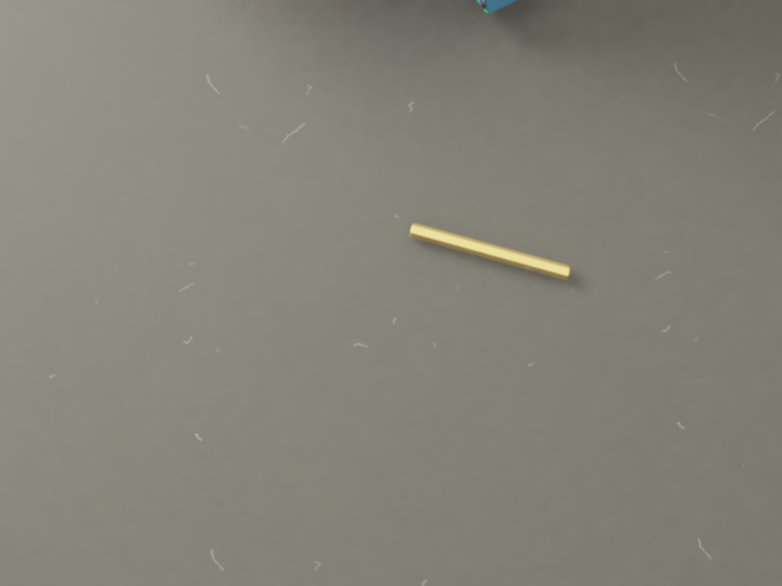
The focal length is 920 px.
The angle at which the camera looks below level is 85°.
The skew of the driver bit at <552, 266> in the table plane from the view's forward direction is 71°.
